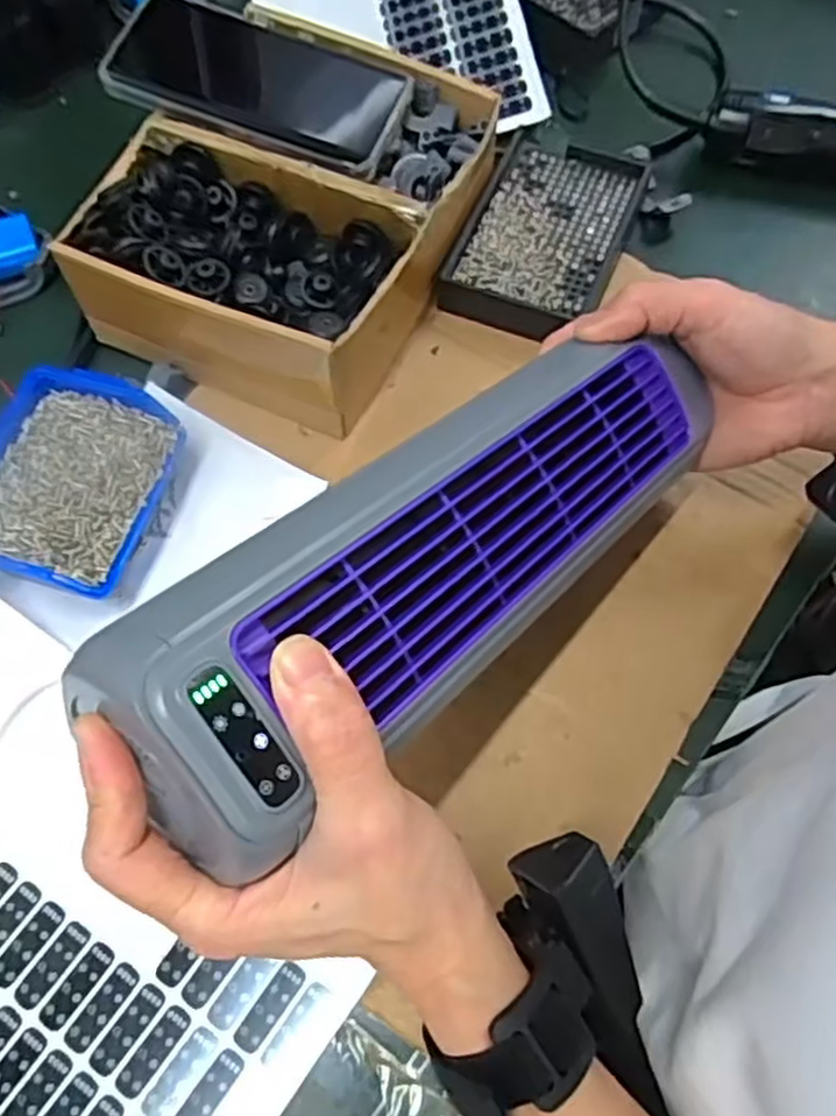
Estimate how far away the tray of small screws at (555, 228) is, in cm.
49.8
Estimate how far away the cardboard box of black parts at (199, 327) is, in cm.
45.4
